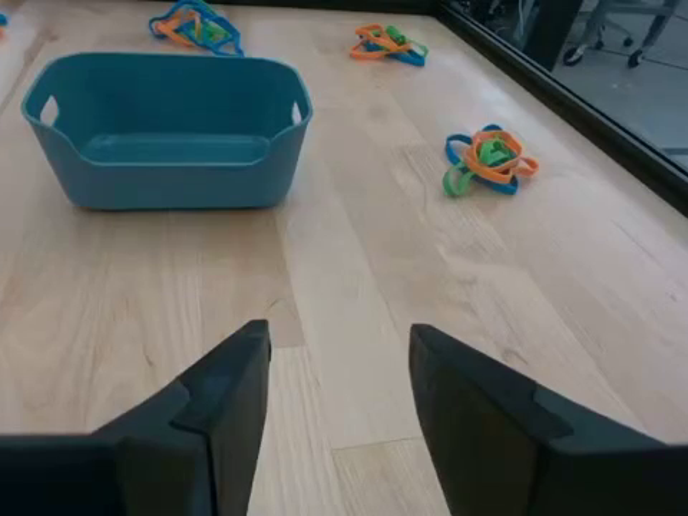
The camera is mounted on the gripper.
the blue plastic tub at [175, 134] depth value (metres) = 0.33
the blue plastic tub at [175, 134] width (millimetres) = 137
